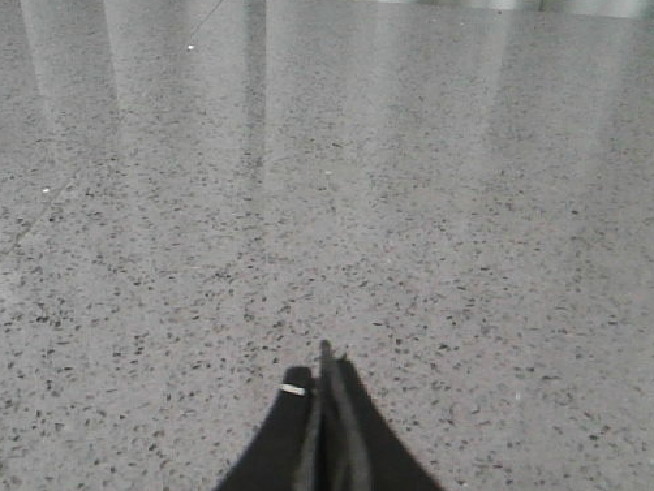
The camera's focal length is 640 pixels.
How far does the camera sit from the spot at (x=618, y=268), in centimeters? 26.5 cm
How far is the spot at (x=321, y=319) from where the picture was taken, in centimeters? 22.5 cm
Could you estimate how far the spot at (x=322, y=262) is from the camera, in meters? 0.255 m
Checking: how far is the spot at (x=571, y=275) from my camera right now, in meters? 0.258 m
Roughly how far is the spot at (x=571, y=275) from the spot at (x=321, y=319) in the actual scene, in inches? 4.1 in
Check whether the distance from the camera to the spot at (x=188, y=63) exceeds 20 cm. yep
